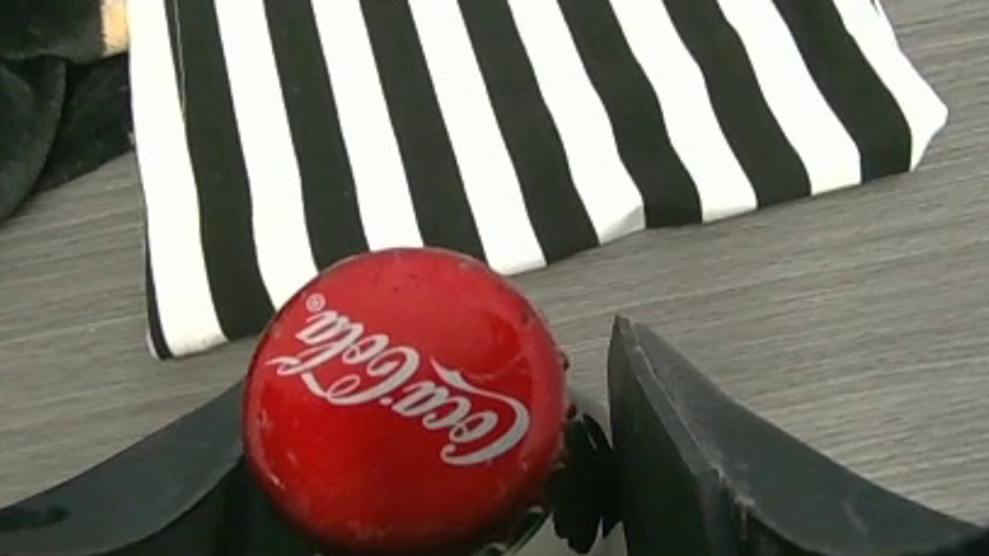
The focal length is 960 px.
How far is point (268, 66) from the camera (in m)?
0.37
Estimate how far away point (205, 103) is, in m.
0.36
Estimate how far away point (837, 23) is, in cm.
34.6
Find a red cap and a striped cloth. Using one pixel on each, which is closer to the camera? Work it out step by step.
Red cap: pixel (404, 401), depth ≈ 7.5 cm
Striped cloth: pixel (584, 25), depth ≈ 36.6 cm
Comparison: 7.5 < 36.6
Answer: red cap
